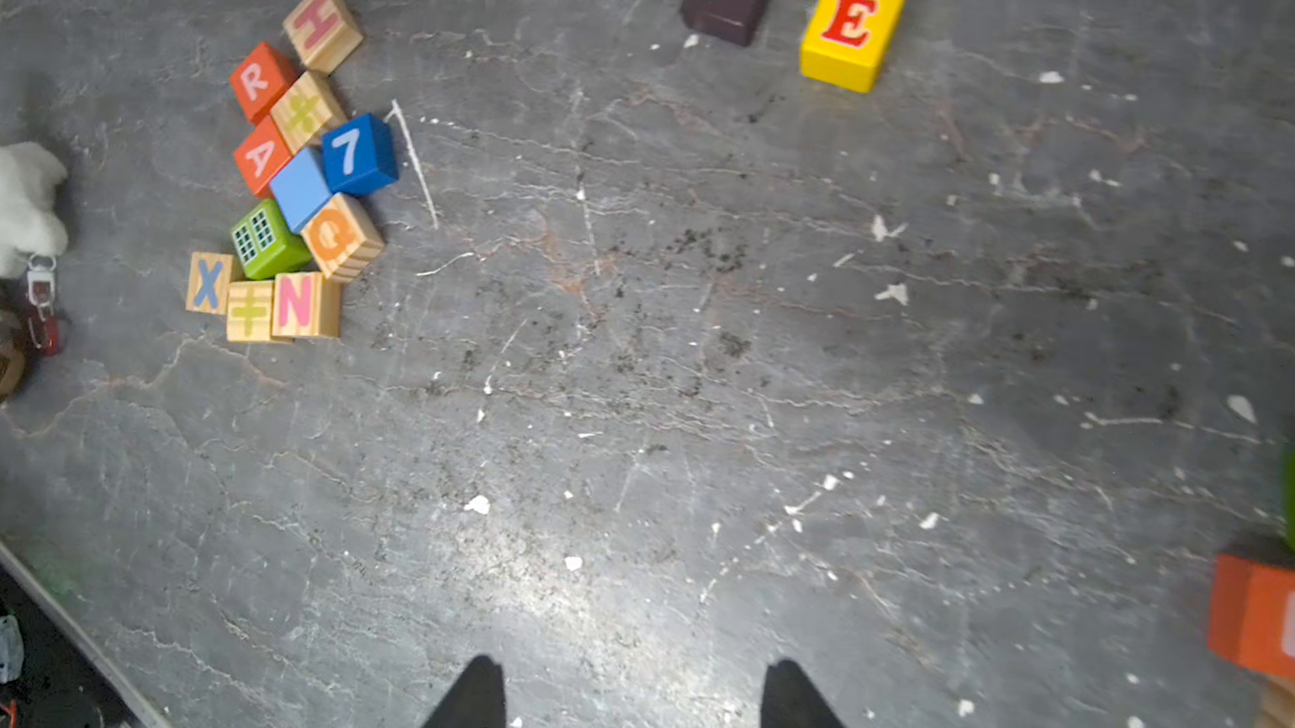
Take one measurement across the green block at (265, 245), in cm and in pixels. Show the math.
Physical span: about 3.3 cm
Edge pixels: (245, 216), (284, 272)
Apparent span = sqrt((284 - 245)^2 + (272 - 216)^2) = 68 px
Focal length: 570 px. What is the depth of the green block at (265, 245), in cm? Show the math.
Distance = focal length * physical span / apparent span = 570 * 3.3 / 68 = 27.7 cm
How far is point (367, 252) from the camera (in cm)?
28.2
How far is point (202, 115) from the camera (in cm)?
33.0
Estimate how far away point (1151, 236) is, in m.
0.196
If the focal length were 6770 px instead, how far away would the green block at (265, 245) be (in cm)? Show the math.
Distance = focal length * physical span / apparent span = 6770 * 3.3 / 68 = 328.5 cm
